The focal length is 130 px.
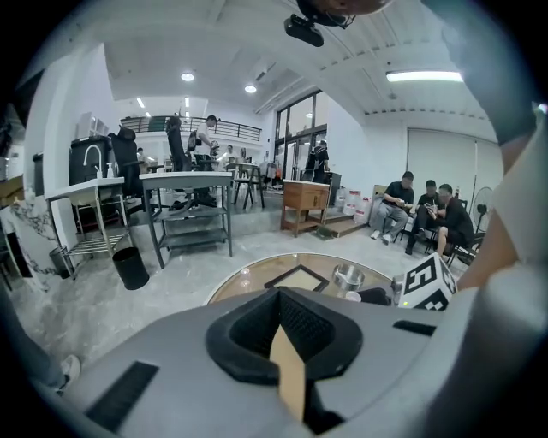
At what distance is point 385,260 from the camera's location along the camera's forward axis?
1281mm

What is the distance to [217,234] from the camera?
126.3cm

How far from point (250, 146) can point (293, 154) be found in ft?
8.21

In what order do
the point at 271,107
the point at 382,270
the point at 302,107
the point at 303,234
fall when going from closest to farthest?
the point at 382,270, the point at 303,234, the point at 302,107, the point at 271,107

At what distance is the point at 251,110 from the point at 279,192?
15.251ft

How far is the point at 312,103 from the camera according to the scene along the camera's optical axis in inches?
154.02

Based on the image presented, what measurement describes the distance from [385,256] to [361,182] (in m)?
2.31

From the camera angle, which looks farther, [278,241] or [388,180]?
[388,180]

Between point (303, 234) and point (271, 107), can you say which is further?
point (271, 107)

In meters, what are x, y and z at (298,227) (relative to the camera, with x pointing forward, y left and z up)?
(1.820, -0.319, -0.105)

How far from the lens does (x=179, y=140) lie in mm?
1041

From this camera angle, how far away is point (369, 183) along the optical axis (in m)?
2.80

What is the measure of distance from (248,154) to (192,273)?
6.73m

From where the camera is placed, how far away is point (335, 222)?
2.25 meters

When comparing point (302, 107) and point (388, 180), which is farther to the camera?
point (302, 107)

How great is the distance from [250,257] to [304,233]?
0.99m

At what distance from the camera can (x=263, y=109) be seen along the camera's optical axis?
17.055 ft

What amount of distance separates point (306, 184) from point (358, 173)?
2.44 metres

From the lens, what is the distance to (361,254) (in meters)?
1.42

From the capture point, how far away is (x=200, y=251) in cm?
122.6

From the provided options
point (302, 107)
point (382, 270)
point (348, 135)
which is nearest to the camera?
point (382, 270)

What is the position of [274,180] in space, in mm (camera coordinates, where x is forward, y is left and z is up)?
(6284, 78, 2032)

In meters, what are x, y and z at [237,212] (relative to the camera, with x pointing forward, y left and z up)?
(1.691, 0.515, 0.108)
